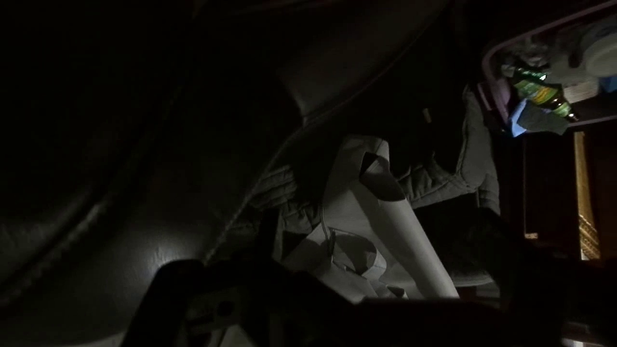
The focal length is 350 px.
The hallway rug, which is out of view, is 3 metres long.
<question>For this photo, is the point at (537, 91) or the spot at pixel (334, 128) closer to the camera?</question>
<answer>the point at (537, 91)</answer>
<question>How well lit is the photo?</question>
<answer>It is very dark, with much of the scene lost in shadow.</answer>
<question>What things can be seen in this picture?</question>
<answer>Dark leathery surface, curled white paper, quilted fabric, bin of items</answer>
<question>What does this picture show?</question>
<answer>A dim scene with a dark leathery surface on the left, curled pale paper and quilted fabric in the middle, and an open container of assorted items at the upper right.</answer>
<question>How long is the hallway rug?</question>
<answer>3 metres</answer>
